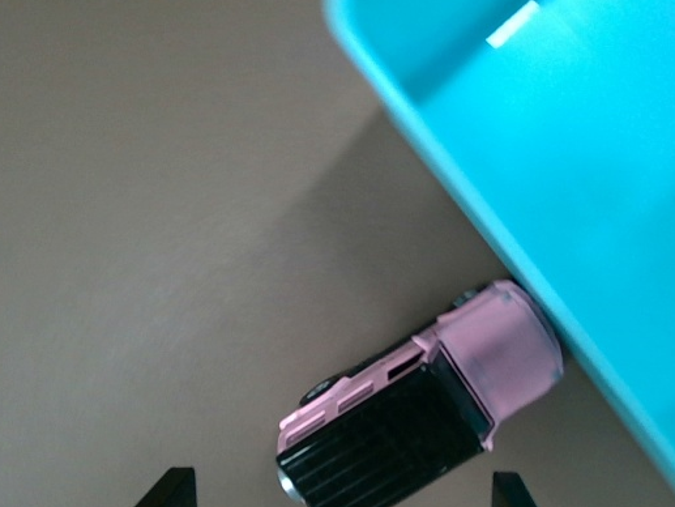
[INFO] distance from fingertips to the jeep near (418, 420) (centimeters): 4.0
